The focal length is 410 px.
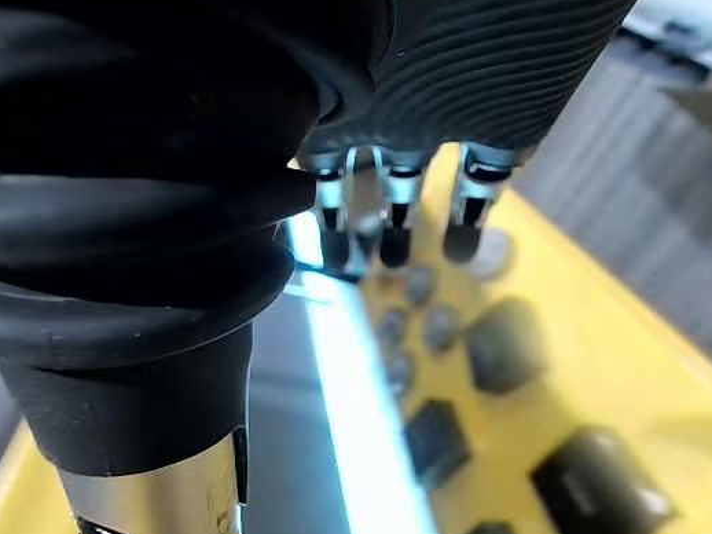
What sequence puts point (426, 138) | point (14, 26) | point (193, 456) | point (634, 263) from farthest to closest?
point (634, 263), point (426, 138), point (193, 456), point (14, 26)

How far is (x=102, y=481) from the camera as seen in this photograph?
59mm

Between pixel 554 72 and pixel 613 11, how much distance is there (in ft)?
0.036

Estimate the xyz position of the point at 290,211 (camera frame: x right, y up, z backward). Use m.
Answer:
(-0.009, 0.008, -0.062)

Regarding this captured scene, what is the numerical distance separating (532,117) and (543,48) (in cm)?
1.7

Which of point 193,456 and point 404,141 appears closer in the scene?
point 193,456

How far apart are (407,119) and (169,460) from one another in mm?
75

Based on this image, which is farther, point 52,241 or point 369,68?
point 369,68

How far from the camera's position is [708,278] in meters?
0.598

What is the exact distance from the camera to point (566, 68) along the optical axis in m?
0.071

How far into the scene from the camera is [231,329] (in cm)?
5.9

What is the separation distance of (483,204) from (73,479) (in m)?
0.119

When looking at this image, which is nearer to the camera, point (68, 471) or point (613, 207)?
point (68, 471)

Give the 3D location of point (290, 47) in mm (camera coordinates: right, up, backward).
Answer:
(-8, 27, -55)

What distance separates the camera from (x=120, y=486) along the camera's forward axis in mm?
60

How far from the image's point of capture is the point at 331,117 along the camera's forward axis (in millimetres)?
74

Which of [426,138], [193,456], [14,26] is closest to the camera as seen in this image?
[14,26]

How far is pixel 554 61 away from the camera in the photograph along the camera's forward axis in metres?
0.069

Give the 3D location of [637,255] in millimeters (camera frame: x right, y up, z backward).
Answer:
(457, 17, -699)

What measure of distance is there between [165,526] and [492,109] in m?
0.093

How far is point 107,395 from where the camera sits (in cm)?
5.3

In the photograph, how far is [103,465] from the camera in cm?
5.8
